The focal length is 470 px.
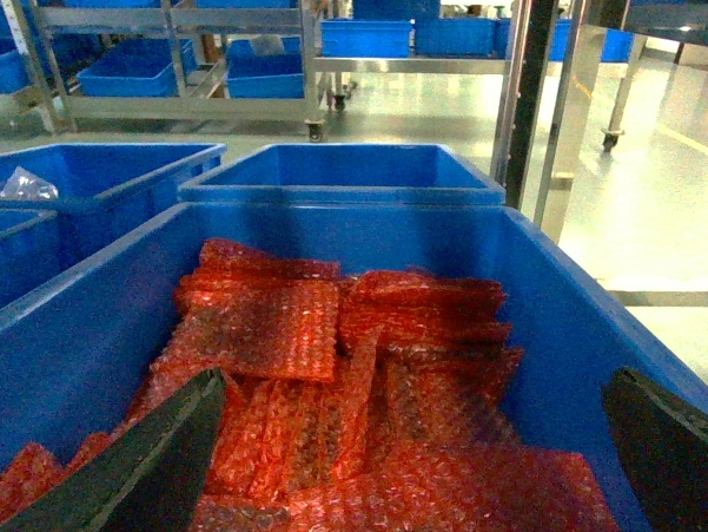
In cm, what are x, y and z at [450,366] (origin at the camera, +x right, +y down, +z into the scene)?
(7.9, 8.3, 38.4)

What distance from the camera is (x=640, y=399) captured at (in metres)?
0.088

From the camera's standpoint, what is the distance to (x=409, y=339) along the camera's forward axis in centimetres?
38.6

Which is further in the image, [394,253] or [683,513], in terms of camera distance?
[394,253]

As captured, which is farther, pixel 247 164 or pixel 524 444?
pixel 247 164

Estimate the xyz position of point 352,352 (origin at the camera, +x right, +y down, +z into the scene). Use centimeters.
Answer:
(-0.1, 6.9, 37.6)

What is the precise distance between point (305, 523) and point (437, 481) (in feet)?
0.219

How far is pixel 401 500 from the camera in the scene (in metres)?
0.223

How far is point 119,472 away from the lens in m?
0.068

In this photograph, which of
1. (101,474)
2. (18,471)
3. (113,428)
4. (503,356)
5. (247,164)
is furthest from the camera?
(247,164)

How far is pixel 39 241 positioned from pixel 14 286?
0.169 feet

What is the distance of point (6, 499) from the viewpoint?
221 millimetres

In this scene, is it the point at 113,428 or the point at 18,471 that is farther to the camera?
the point at 113,428

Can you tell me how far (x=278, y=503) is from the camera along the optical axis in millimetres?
235

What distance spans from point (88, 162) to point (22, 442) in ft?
2.691

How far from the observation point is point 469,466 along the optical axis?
0.241 m

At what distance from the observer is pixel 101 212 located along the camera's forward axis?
0.523m

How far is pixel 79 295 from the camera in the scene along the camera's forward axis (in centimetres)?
30.4

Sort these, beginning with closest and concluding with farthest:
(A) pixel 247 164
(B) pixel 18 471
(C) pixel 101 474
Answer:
1. (C) pixel 101 474
2. (B) pixel 18 471
3. (A) pixel 247 164

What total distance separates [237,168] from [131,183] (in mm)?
144

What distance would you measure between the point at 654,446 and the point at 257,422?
0.788 ft

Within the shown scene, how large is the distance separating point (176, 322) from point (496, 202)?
1.102ft

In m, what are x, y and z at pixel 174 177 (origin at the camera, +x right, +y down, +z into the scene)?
(-0.263, -0.130, 0.706)
